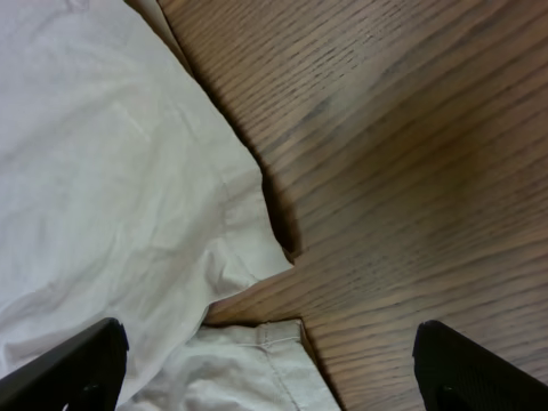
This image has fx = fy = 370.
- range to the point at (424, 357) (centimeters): 9.1
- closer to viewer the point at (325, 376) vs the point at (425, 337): point at (425, 337)
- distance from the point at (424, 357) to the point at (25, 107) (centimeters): 30.0
